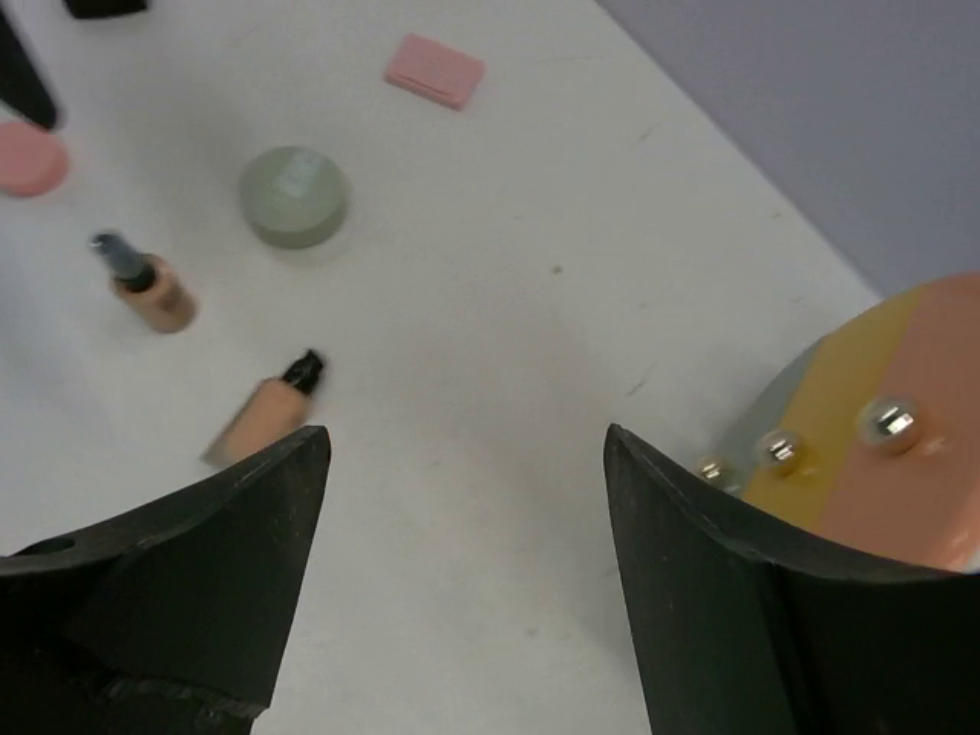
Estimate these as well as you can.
Question: Width of the grey-green compact please. In mm, please. Leave out the unit.
Answer: 81

